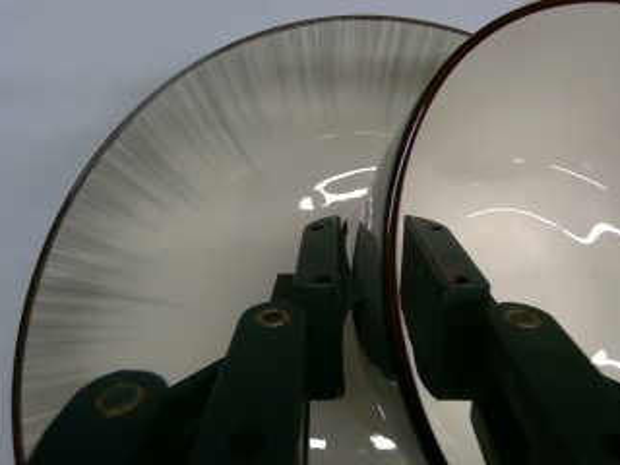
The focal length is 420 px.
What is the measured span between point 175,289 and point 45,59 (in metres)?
0.09

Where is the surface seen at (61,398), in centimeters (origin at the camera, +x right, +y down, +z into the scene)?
(-5.6, 3.7, 9.6)

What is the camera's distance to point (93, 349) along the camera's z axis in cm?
10.3

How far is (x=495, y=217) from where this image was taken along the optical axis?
13.2 centimetres

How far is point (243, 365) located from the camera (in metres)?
0.06

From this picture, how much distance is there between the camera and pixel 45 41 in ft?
0.45

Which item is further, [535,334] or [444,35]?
[444,35]

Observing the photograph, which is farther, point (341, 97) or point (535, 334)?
point (341, 97)

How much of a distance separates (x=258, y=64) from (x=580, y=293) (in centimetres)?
12.0

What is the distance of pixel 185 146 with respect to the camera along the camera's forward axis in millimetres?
114

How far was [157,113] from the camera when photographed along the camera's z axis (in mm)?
106

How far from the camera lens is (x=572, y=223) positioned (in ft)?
0.43

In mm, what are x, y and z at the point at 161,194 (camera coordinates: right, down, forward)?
(-39, -10, 114)

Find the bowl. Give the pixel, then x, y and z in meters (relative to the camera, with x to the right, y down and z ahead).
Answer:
(599,192), at (0.088, -0.012, 0.122)

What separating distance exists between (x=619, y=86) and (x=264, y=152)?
0.302ft

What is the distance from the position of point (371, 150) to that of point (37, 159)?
102 mm

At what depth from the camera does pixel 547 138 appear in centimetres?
11.2

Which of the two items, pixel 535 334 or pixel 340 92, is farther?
pixel 340 92
